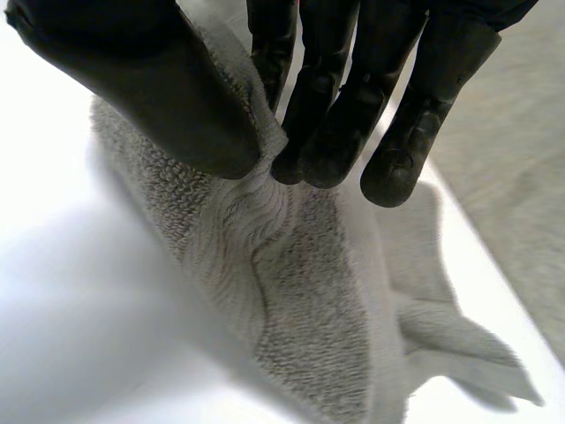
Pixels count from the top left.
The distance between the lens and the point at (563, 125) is 21.7 in.
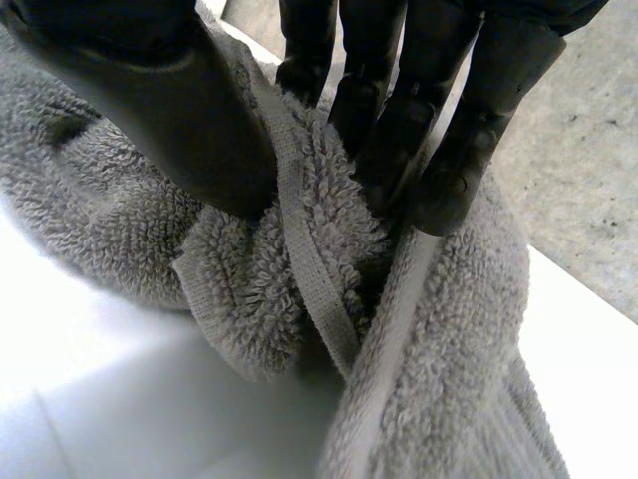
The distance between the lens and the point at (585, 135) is 18.4 in.
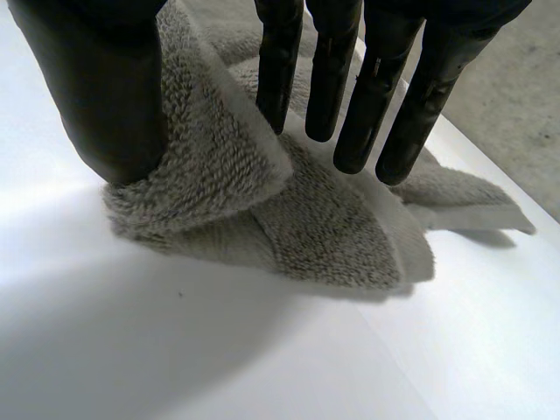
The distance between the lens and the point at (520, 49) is 21.1 in.
